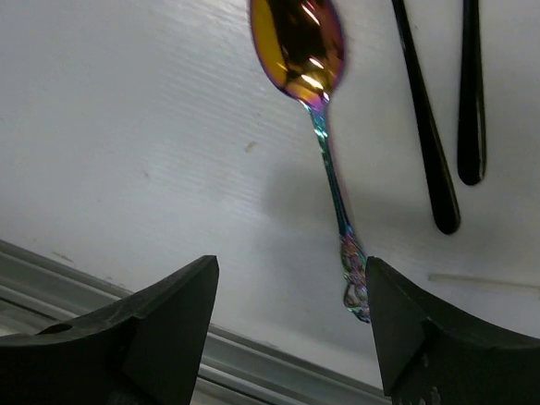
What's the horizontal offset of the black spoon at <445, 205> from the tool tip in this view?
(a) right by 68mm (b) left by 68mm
(a) right by 68mm
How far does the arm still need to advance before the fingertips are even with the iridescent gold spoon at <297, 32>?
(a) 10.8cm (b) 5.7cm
(b) 5.7cm
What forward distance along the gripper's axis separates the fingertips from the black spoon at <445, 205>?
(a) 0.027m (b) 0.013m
(a) 0.027m
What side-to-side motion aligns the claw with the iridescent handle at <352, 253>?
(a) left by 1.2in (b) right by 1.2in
(b) right by 1.2in
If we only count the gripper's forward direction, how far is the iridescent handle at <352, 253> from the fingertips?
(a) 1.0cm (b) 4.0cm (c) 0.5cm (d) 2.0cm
(d) 2.0cm
